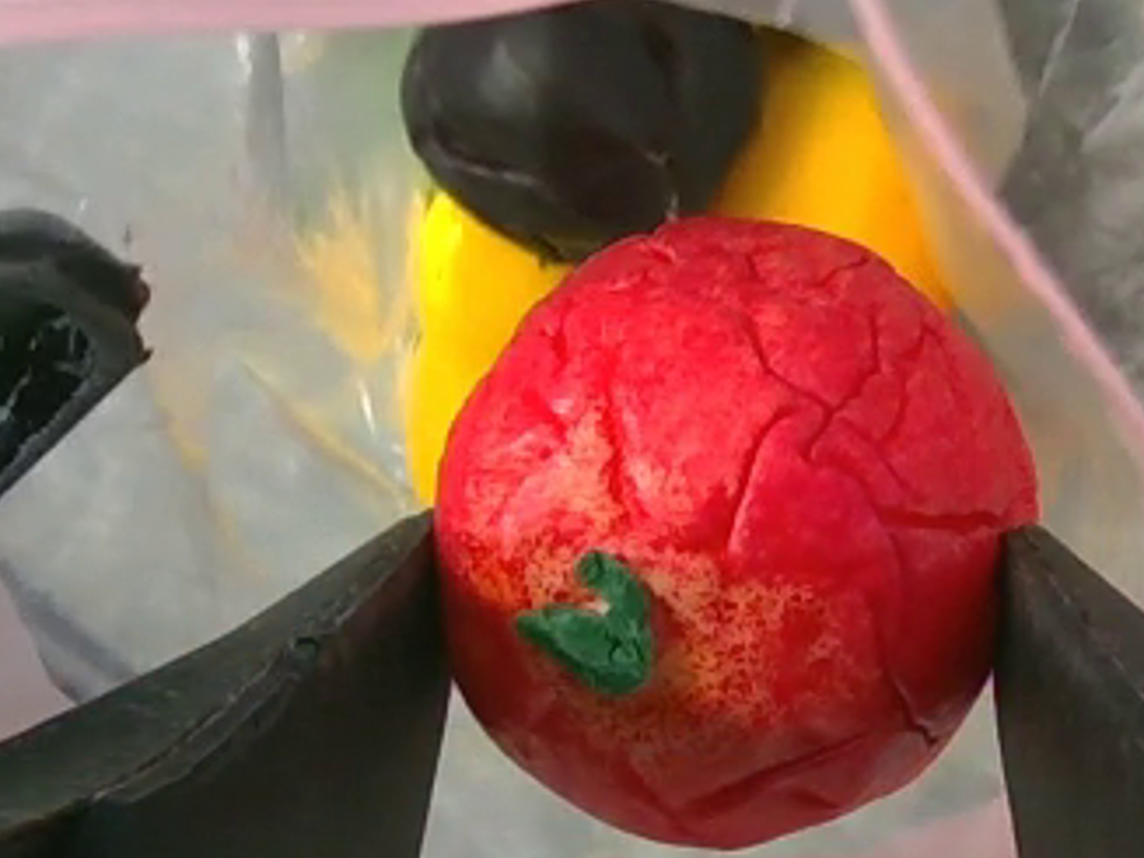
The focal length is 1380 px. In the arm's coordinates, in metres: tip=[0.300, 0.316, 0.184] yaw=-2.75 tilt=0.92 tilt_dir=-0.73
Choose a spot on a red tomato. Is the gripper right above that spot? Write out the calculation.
Red tomato: pixel (732, 537)
Going straight down, the gripper lands at: (720, 556)
Error right in the picture ≈ 0.014 m
Error up in the picture ≈ 0.007 m
Picture right, in the arm's axes = (cos(yaw), sin(yaw)) = (cos(-2.75), sin(-2.75)) = (-0.924, -0.382)
Picture up, in the arm's axes = (-sin(yaw), cos(yaw)) = (0.382, -0.924)
Move = error right * picture right + error up * picture up = 0.014 * (-0.924, -0.382) + 0.007 * (0.382, -0.924) = (-0.010, -0.012) m
Target = tip + move = (0.300, 0.316) + (-0.010, -0.012) = (0.290, 0.304) m
Length of the move = sqrt((-0.010)^2 + (-0.012)^2) = 0.016 m
Lined up (within 0.02 m)? 0.016 < 0.02, so yes
